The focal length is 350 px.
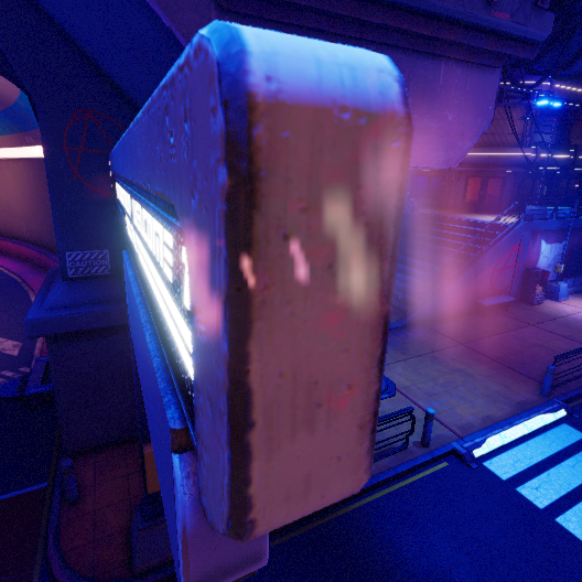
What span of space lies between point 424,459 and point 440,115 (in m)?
8.26

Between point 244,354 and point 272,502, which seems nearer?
point 244,354

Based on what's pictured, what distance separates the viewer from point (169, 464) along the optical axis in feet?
3.92

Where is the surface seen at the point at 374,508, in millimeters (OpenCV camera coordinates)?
(1822, 4841, 8403)

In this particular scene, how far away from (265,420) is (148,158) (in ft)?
2.70

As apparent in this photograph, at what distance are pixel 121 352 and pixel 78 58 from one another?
21.7 ft

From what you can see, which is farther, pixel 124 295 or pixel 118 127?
pixel 124 295

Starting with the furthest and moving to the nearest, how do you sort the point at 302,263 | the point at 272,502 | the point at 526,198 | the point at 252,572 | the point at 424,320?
the point at 526,198 → the point at 424,320 → the point at 252,572 → the point at 272,502 → the point at 302,263

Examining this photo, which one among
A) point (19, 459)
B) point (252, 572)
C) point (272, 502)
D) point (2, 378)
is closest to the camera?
point (272, 502)

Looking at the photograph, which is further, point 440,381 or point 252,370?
point 440,381

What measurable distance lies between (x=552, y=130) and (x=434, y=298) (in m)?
12.3

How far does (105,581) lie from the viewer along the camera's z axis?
6.44 metres

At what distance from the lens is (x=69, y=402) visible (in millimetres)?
8462

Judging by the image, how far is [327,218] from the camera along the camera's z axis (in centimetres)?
46

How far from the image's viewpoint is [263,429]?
0.51 m

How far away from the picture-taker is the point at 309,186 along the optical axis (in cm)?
43

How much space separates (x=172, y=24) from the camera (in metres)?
3.29

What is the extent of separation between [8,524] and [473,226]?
23965mm

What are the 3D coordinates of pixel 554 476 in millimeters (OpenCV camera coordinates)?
(6557, 4601, 9619)

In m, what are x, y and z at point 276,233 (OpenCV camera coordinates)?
(-0.02, -0.07, 0.43)

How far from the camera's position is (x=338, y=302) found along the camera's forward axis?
0.51 m

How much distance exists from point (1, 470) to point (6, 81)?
14460 mm

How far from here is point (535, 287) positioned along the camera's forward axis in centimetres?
2044
